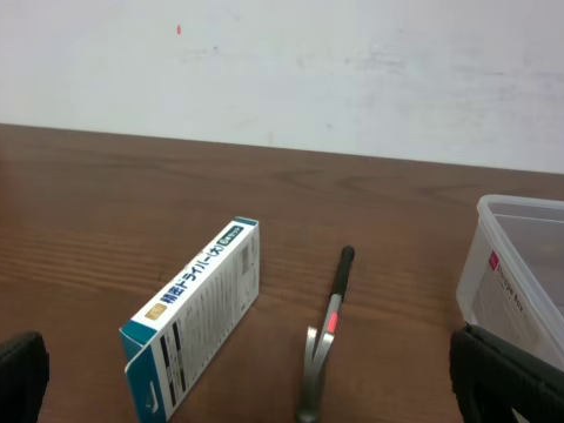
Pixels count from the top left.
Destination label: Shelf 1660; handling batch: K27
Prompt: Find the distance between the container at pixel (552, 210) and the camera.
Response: 30.5 cm

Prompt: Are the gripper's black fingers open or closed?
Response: The gripper is open, with its fingers spread wide apart.

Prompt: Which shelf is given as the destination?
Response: Shelf 1660

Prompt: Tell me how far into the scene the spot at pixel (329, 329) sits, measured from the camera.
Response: 30.4 cm

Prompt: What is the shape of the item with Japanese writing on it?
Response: A long rectangular box

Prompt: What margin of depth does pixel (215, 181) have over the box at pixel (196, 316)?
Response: 27.2 cm

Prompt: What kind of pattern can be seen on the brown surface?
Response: It has a wood-grain pattern.

